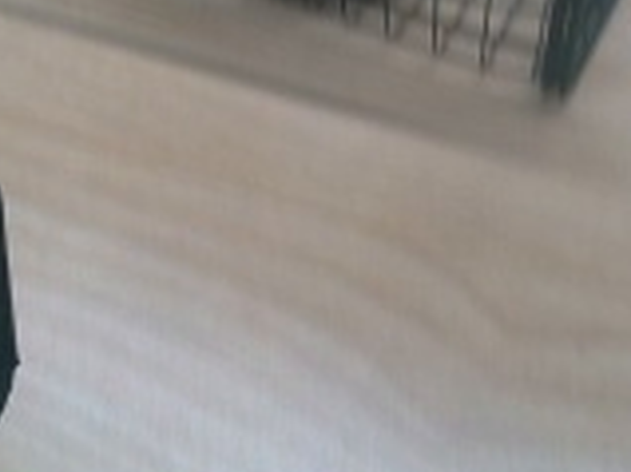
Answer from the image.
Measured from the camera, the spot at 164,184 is 20.9 cm away.
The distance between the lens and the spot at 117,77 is 23.4 cm.
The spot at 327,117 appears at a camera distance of 21.8 cm.
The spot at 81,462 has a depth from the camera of 16.7 cm.
